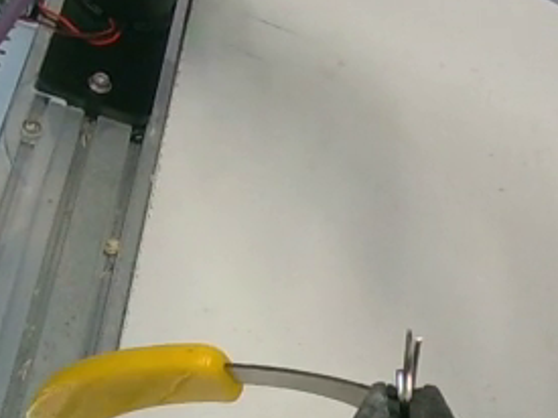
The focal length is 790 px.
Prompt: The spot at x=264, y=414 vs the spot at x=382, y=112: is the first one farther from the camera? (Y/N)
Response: N

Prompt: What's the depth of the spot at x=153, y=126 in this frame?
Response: 55.0 cm

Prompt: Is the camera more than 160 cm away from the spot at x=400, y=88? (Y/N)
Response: N

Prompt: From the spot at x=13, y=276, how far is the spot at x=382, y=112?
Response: 31.2 cm

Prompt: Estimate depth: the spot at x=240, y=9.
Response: 64.4 cm

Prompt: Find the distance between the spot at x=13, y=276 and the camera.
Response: 46.0 cm

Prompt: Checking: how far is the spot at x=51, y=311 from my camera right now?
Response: 45.6 cm

